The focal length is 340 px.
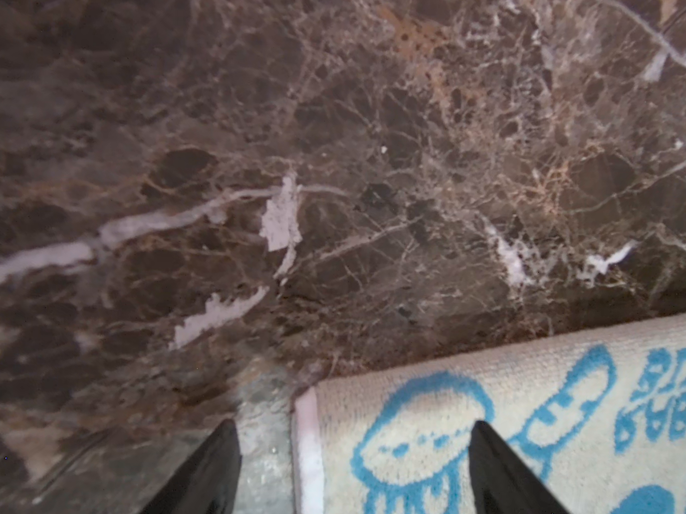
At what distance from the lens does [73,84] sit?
8.1 centimetres

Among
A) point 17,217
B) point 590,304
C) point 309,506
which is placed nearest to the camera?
point 17,217

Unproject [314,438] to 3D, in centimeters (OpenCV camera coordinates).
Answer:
(-0.9, 5.2, 10.4)

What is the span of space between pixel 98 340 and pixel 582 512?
0.650 feet

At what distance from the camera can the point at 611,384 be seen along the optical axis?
0.13 meters

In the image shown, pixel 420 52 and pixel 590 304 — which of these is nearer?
pixel 420 52

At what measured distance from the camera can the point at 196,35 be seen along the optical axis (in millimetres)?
86

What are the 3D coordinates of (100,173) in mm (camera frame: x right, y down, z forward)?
(-61, -20, 86)

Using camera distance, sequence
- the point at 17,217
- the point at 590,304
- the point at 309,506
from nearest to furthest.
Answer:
the point at 17,217 < the point at 309,506 < the point at 590,304

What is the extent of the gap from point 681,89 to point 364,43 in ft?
0.45

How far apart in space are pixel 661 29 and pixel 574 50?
0.04 m

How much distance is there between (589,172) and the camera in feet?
0.41

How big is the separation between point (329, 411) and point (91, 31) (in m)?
0.11

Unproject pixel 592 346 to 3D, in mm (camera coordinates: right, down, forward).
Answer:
(95, 32, 126)

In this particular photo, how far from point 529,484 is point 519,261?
0.07 metres

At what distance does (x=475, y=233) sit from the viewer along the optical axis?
11.7 centimetres

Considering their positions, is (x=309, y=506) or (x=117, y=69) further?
(x=309, y=506)

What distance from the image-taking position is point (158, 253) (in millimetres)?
92

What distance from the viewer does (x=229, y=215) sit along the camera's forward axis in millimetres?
95

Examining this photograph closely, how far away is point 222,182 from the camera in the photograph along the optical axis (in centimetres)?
9.3

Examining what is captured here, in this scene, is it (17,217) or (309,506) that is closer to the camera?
(17,217)

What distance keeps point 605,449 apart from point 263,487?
0.14 metres

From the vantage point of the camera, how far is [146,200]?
0.293 feet
